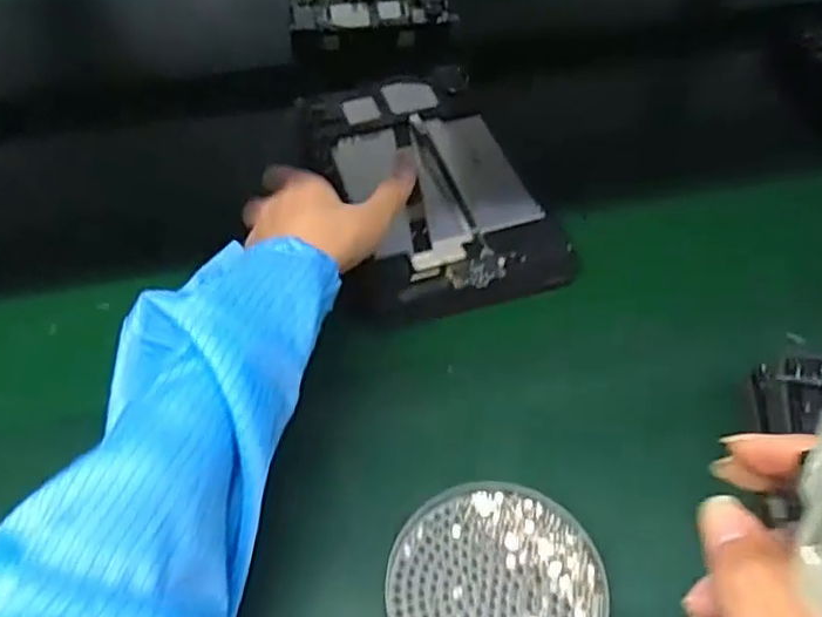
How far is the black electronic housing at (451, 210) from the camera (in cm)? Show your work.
Opposite edges: (401, 76), (460, 312)
Actual size ≈ 18.9 cm
Size in the image = sqrt((460 - 401)^2 + (312 - 76)^2) = 243 px
Focal length ≈ 740 px
Distance = focal length * actual size / size in the image = 740 * 18.9 / 243 = 57.6 cm
